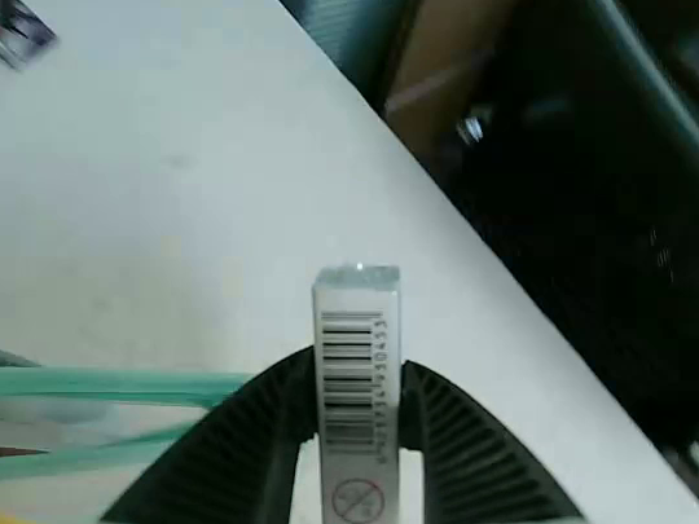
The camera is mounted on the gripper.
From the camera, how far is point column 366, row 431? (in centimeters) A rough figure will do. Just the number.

13

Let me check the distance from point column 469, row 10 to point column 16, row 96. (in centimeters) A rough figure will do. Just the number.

123

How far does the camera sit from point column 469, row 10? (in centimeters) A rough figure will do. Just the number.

144

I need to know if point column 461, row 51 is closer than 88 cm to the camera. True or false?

false

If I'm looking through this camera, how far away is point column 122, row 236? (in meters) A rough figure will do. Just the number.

0.43

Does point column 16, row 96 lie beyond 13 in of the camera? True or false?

true

